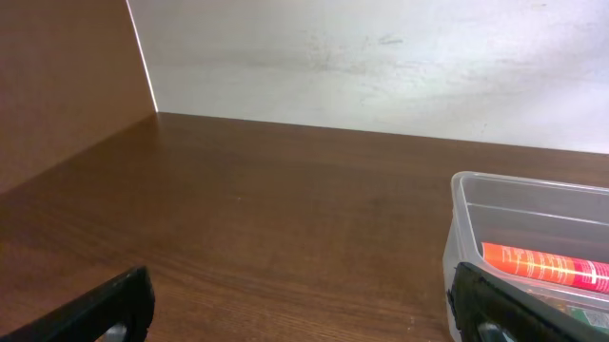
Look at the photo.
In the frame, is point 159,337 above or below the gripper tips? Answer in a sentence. In the frame, point 159,337 is below the gripper tips.
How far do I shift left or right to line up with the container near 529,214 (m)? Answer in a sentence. Measured sideways from the fingers, the position of the container near 529,214 is 0.210 meters to the right.
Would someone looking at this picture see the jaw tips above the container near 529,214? No.
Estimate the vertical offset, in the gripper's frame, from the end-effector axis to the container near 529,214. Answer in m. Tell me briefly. Move the gripper 0.089 meters down.
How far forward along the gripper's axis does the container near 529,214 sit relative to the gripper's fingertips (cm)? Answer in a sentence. The approach-axis offset between the TCP and the container near 529,214 is 17.0 centimeters.
